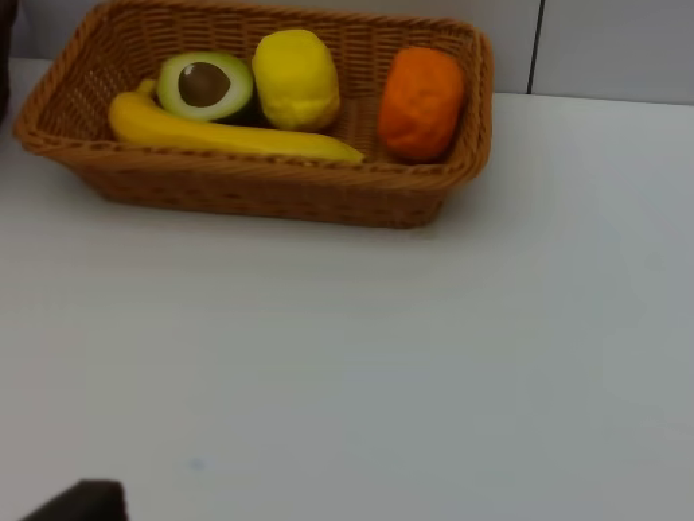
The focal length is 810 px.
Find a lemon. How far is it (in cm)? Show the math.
Location: (293, 65)
Opposite edges: (285, 32), (309, 131)
Apparent size = √((309 − 285)² + (131 − 32)²) = 102 px
Physical size ≈ 7.2 cm
Distance = focal length × physical size ÷ apparent size = 810 × 7.2 ÷ 102 = 57.2 cm
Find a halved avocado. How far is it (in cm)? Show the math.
Location: (205, 85)
Opposite edges: (158, 86), (253, 86)
Apparent size = 253 − 158 = 95 px
Physical size ≈ 6.8 cm
Distance = focal length × physical size ÷ apparent size = 810 × 6.8 ÷ 95 = 58.0 cm
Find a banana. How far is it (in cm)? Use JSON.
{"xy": [139, 121], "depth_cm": 54.2}
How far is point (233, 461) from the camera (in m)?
0.428
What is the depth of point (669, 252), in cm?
55.6
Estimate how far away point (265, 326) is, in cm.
49.4
